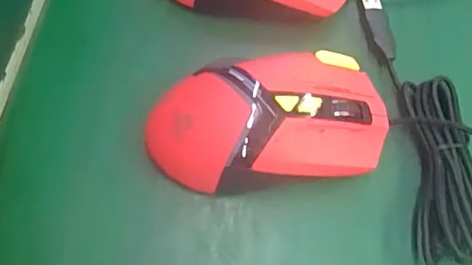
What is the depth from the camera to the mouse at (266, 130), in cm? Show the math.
Edge pixels: (144, 139), (384, 103)
True size parallel to the image plane ≈ 12.6 cm
Size in pixels = √((384 - 144)² + (139 - 103)²) = 243 px
Focal length ≈ 530 px
Depth = focal length · true size / size in pixels = 530 · 12.6 / 243 = 27.5 cm
